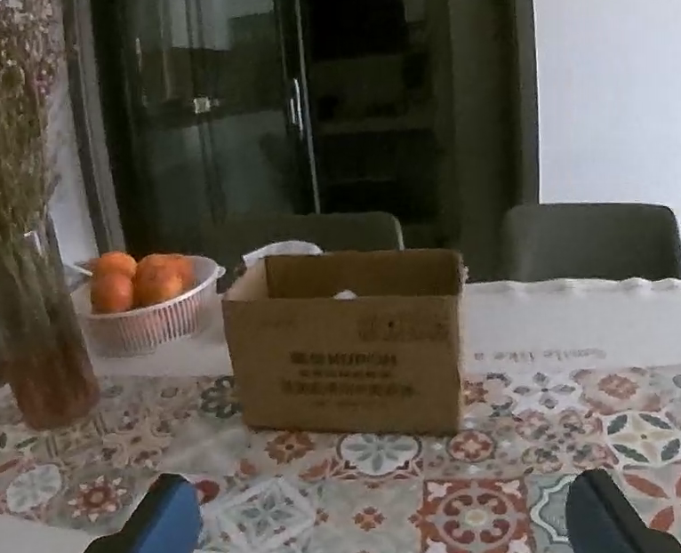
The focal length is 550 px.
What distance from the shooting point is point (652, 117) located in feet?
4.860

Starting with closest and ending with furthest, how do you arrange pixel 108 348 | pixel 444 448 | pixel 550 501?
1. pixel 550 501
2. pixel 444 448
3. pixel 108 348

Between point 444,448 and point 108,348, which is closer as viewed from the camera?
point 444,448

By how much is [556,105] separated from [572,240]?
2.583ft

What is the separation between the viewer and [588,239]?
0.929 meters

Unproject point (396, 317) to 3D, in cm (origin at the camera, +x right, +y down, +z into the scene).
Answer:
(5.1, 3.7, 49.2)

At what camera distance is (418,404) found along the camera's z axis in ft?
1.709

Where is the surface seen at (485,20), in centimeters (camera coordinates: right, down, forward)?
(47.5, -88.1, 167.9)

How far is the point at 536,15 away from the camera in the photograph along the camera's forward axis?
1.439 m

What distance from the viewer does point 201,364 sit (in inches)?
29.03

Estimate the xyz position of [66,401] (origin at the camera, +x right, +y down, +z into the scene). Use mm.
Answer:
(-352, 150, 624)

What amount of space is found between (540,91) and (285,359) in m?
1.351

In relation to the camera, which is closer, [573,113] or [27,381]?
[27,381]

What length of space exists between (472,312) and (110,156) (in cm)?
162.2

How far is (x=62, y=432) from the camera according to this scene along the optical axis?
1.984 feet

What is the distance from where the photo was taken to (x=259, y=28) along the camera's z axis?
1.697 m

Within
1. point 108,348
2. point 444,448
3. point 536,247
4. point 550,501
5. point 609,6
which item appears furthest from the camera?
point 609,6

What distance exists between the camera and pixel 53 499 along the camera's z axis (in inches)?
19.11

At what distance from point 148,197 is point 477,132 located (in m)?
1.222

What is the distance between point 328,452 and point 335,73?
5.145 ft

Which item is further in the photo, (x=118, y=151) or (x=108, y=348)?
(x=118, y=151)

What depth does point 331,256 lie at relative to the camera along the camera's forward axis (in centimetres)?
64.0

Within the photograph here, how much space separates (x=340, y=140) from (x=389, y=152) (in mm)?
180
